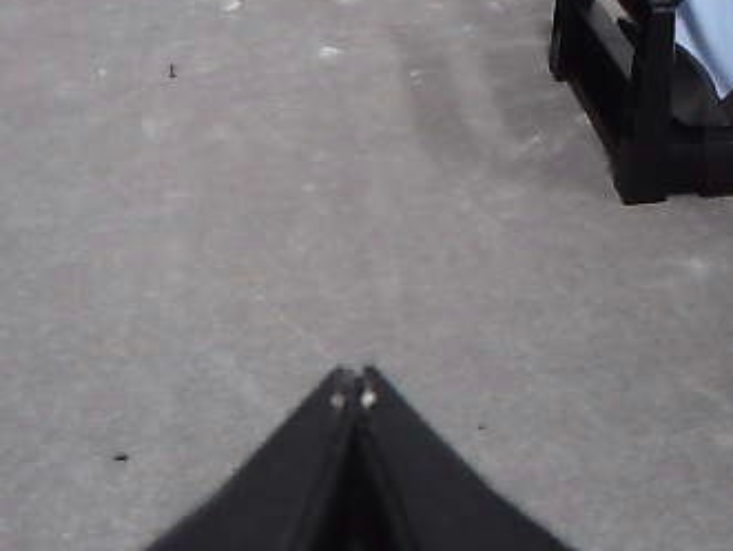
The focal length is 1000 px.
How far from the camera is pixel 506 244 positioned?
1.170ft

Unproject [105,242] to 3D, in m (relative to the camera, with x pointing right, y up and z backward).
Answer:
(-0.094, 0.012, -0.360)

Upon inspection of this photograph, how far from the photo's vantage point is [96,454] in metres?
0.281

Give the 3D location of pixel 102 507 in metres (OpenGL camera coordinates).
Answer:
(-0.069, -0.060, -0.267)

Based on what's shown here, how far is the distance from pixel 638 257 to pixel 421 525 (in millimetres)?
275

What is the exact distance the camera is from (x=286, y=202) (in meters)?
0.379

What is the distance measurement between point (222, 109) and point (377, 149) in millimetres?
76

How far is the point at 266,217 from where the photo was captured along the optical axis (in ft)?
1.216

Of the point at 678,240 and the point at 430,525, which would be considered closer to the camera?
the point at 430,525

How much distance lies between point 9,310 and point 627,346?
0.648 feet

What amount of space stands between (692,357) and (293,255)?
0.442 feet

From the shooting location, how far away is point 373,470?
0.103 m

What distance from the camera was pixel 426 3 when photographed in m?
0.532

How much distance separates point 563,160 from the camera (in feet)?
1.314

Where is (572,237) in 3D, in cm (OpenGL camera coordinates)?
(7.3, 1.4, -35.9)

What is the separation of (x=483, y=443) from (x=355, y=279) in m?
0.082

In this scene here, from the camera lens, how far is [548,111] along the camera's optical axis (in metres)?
0.433

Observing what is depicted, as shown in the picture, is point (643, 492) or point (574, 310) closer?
point (643, 492)

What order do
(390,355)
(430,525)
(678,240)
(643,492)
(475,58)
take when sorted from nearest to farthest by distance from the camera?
(430,525) < (643,492) < (390,355) < (678,240) < (475,58)

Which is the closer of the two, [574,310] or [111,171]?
[574,310]

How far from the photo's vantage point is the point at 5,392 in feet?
0.984

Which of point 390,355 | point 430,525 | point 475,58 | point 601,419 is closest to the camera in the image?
point 430,525

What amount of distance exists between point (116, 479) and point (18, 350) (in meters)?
0.066
